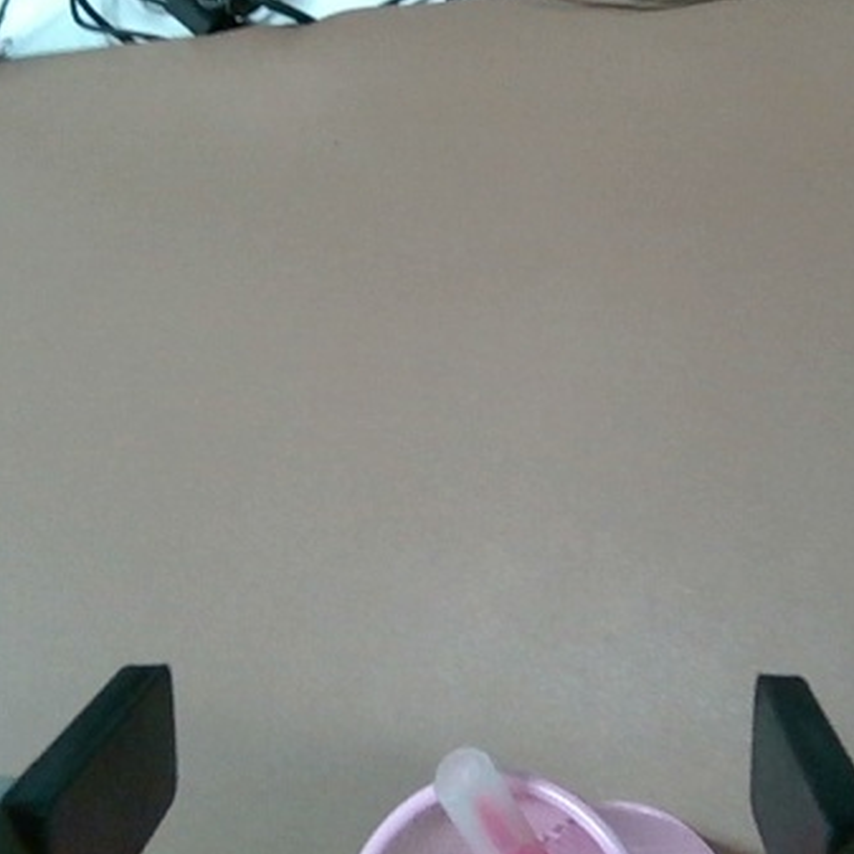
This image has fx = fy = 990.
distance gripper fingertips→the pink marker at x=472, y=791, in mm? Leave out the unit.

86

